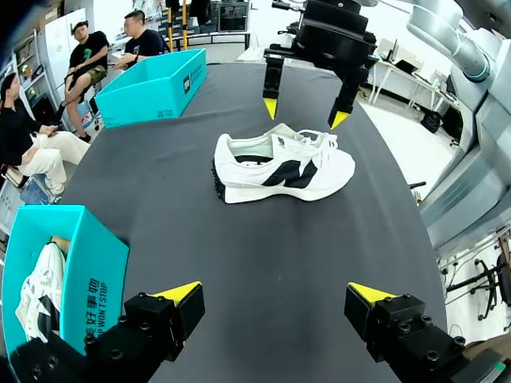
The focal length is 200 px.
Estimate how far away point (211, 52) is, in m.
2.321
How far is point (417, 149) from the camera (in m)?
2.034
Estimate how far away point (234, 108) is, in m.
0.540
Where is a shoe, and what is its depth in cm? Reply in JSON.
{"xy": [284, 161], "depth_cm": 31.6}
